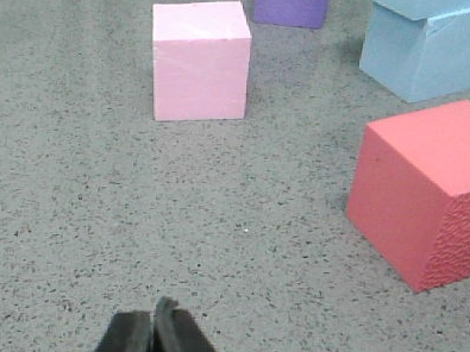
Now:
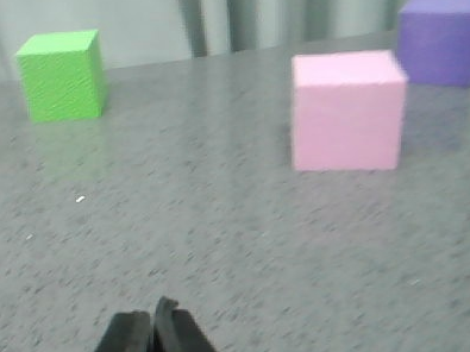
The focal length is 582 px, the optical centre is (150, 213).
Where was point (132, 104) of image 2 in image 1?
[0, 42]
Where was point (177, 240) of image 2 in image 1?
[42, 198]
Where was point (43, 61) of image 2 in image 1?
out of view
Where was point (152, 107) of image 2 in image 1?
[21, 47]
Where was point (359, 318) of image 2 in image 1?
[199, 267]
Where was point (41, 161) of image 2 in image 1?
out of view
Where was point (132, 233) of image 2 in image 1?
out of view
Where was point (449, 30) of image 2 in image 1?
out of view
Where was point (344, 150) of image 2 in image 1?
[198, 101]
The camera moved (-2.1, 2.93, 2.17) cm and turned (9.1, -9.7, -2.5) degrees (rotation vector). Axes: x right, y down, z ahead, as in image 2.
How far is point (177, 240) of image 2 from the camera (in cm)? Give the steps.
Same point in image 1: (42, 198)
Lens distortion: small
Without the rotation = (42, 198) rotated by (-9.1, 9.7, 2.5) degrees = (140, 288)
Parallax in y = 288 − 240 = 48 px
Pixels from centre = 288 − 213 = 75 px
Depth = (focal length × move down − pixels from centre × move ahead) ÷ parallax = (582 × 2.93 − 75 × 2.17) ÷ 48 = (1705.26 − 162.75) ÷ 48 = 1542.51 ÷ 48 = 32.1 cm
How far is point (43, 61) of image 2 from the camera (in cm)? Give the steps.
Same point in image 1: out of view, so can't triangulate
Depth by eye ≈ 47.4 cm
